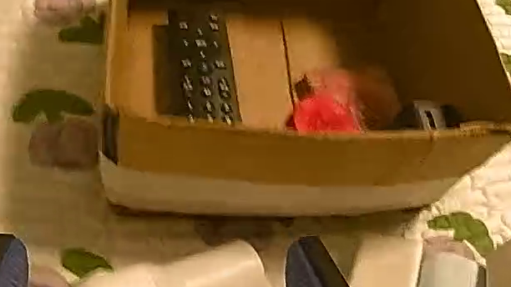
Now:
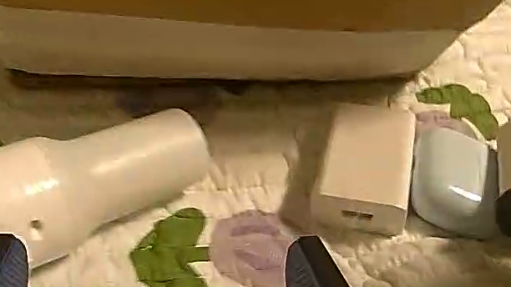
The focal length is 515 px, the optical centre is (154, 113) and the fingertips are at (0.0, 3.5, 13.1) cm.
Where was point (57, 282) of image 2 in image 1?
out of view
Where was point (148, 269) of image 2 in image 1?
out of view
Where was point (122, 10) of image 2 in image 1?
[209, 175]
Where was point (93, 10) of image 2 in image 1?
[188, 175]
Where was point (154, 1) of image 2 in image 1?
[233, 171]
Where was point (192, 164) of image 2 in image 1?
[253, 283]
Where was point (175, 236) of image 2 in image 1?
out of view
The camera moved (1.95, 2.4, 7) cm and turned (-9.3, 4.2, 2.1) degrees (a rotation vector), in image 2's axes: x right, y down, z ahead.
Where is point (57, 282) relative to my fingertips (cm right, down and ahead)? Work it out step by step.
In image 1: out of view, so can't triangulate
Depth ≈ 17.1 cm
Right of the camera ≈ -3.4 cm
Down from the camera ≈ 5.9 cm
Offset = (right, down, depth) - fingertips = (-3.4, 5.9, 17.1) - (0.0, 3.5, 13.1) = (-3.4, 2.4, 4.0) cm
Would closing now pinch that exact spot? no
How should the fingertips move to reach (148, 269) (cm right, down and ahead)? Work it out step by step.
In image 1: out of view, so can't triangulate
Depth ≈ 17.9 cm
Right of the camera ≈ -0.2 cm
Down from the camera ≈ 5.6 cm
Offset = (right, down, depth) - fingertips = (-0.2, 5.6, 17.9) - (0.0, 3.5, 13.1) = (-0.2, 2.1, 4.8) cm
Would closing now pinch that exact spot? no
